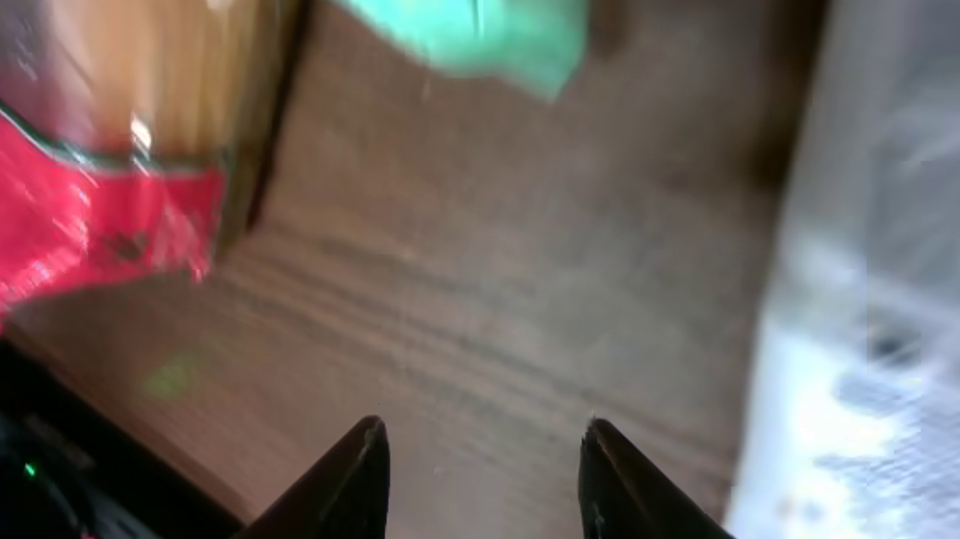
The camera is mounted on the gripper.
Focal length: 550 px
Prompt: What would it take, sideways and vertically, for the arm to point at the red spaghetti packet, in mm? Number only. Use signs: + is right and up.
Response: [-101, +20]

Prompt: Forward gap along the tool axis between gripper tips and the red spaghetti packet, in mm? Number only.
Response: 53

